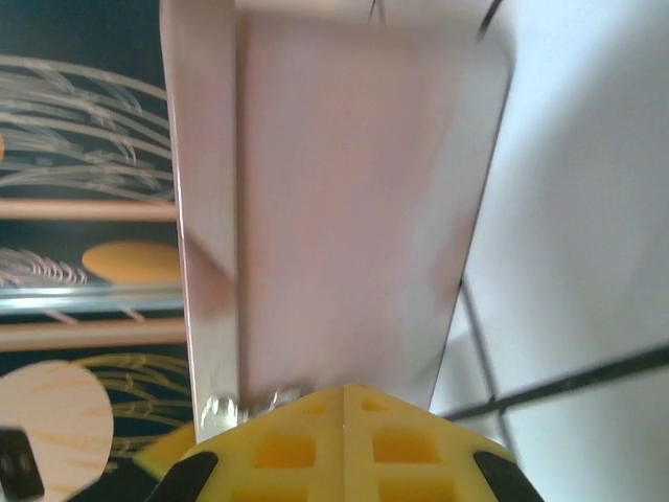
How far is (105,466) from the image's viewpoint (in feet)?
2.160

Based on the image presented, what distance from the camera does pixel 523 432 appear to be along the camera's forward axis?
10.8 centimetres

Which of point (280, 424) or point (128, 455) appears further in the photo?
point (128, 455)

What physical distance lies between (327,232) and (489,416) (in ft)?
0.238

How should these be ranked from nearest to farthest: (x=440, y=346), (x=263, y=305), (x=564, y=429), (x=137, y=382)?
(x=564, y=429), (x=263, y=305), (x=440, y=346), (x=137, y=382)

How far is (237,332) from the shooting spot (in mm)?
119

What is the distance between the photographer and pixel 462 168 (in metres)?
0.117

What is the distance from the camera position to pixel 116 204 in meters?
0.561

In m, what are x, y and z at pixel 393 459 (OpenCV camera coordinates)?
(0.011, 0.036, 0.073)

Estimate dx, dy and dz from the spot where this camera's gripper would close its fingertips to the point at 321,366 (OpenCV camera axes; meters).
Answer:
(-0.006, 0.002, 0.041)

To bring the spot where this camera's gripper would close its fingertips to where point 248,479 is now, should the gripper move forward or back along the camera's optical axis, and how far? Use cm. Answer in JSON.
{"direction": "back", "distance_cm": 3.5}

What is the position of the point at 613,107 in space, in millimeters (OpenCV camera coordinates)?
(55, -29, 81)

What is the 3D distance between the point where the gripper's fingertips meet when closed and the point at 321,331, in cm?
3.8

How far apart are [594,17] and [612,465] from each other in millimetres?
92

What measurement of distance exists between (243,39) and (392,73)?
0.119ft

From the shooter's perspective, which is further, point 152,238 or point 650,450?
point 152,238

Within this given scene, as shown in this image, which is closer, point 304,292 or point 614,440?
point 614,440

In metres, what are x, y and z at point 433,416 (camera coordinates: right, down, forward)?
(0.018, 0.029, 0.074)

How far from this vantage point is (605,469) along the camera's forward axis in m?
0.084

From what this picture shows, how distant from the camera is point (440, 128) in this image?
110 mm

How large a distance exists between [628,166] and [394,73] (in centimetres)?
5.5

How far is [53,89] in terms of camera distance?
395 mm

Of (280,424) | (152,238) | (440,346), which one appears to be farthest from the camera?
(152,238)

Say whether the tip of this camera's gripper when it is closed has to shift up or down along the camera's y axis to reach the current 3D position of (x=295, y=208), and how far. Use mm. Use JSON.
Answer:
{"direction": "up", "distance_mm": 47}

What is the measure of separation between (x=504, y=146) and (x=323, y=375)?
3.51 inches

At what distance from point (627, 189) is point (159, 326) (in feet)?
2.660

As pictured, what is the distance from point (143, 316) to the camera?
0.779m
